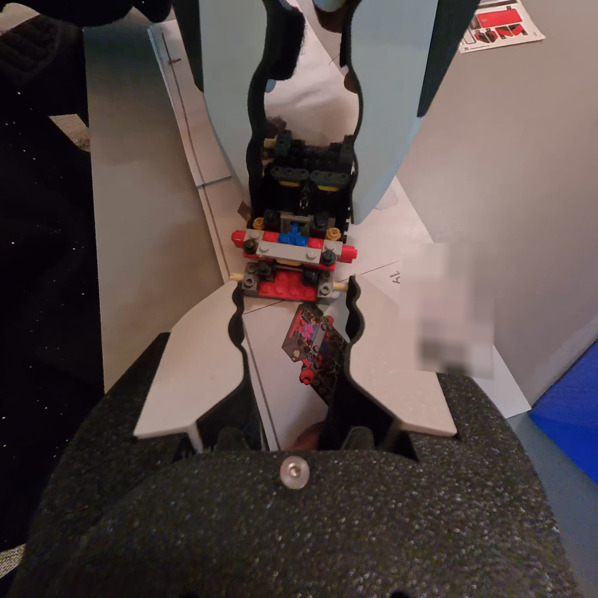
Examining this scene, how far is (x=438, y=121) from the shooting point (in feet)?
0.592

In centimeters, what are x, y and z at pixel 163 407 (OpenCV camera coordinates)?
(-3.6, 2.8, 6.6)

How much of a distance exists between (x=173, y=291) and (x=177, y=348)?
0.264ft

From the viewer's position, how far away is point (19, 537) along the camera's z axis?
0.633ft

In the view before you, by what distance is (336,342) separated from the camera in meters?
0.137

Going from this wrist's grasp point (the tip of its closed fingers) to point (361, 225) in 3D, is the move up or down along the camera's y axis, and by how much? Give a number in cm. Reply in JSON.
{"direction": "up", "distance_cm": 3.7}

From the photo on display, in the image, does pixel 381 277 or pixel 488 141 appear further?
pixel 488 141

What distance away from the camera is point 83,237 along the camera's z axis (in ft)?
0.604

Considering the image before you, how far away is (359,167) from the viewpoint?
0.113m

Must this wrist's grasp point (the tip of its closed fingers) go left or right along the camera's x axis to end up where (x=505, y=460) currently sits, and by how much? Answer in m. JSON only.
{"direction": "right", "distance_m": 0.046}

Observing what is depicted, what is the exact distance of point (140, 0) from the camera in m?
0.184

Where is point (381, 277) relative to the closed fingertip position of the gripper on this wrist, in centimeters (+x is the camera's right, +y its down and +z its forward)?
(5.0, -0.3, 0.5)

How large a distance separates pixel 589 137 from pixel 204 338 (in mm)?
274

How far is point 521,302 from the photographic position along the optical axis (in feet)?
0.465

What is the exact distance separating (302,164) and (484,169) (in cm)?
12.2

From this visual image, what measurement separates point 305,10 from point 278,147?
17.4 centimetres

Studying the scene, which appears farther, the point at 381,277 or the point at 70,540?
the point at 381,277

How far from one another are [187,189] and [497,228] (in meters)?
0.203

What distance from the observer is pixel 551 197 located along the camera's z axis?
15.9 centimetres

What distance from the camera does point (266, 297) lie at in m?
0.142

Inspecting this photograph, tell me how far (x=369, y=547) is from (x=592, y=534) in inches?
6.00

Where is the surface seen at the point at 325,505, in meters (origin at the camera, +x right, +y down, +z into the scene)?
(0.005, 0.037, 0.045)

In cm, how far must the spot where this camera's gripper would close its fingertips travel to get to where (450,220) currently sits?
10.5

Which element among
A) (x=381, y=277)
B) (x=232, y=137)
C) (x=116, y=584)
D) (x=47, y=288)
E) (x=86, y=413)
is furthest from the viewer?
(x=86, y=413)

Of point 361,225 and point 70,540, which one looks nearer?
point 70,540

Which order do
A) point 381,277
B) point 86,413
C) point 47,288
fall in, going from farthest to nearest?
point 86,413
point 47,288
point 381,277

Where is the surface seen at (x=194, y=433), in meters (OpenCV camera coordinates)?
(-0.026, 0.033, 0.062)
